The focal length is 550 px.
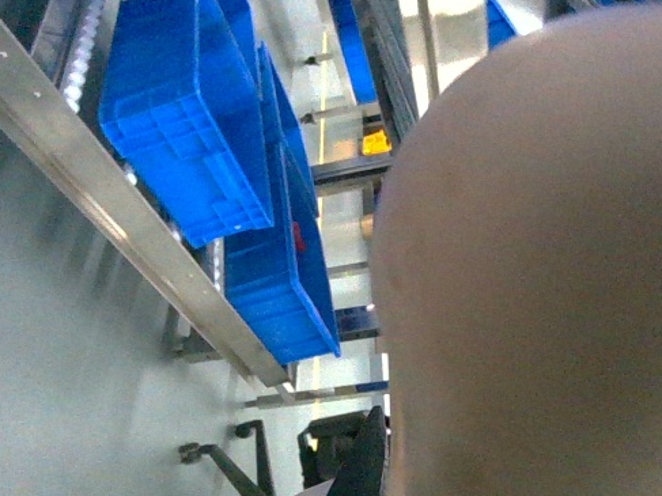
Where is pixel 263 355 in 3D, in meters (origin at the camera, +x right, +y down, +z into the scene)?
(-0.155, 0.248, 1.259)

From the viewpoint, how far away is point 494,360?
59mm

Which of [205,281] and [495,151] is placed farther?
[205,281]

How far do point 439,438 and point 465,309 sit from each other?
0.67 inches

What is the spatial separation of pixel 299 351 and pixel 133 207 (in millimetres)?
590

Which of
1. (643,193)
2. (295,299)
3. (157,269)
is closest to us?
(643,193)

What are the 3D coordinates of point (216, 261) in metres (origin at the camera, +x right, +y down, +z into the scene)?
(-0.237, 0.030, 1.167)

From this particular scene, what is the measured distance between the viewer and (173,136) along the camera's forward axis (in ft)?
2.860

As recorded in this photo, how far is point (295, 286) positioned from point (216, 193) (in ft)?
0.893

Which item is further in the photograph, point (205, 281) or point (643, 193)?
point (205, 281)

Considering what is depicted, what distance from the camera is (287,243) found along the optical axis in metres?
1.193

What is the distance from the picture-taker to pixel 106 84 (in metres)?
0.879

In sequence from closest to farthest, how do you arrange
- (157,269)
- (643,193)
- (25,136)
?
(643,193)
(25,136)
(157,269)

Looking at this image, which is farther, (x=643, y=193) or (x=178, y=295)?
(x=178, y=295)

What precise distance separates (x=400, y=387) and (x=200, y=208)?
94.8 centimetres

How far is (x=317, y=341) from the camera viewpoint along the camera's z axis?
4.274ft

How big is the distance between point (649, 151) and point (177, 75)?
903 millimetres

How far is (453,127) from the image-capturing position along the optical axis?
0.213ft

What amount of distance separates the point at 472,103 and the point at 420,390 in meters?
0.035

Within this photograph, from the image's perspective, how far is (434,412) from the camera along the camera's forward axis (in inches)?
2.54

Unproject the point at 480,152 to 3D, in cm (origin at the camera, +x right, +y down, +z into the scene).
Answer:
(1.7, -1.1, 6.1)

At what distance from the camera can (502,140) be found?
0.197 ft

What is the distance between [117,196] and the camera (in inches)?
34.10
